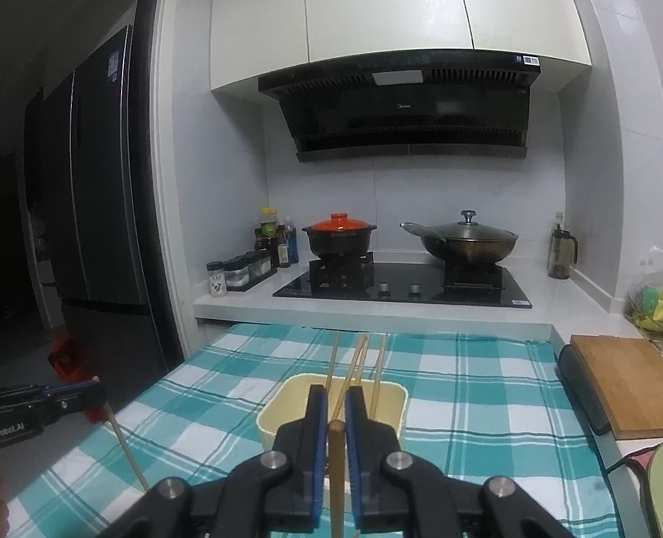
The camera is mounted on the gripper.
camera proximity the surface at column 336, row 57 vs the bin near column 274, row 411: bin near column 274, row 411
camera proximity the surface at column 471, row 70 vs the surface at column 376, row 461: surface at column 376, row 461
camera proximity the surface at column 368, row 290 vs the surface at column 307, row 258: surface at column 368, row 290
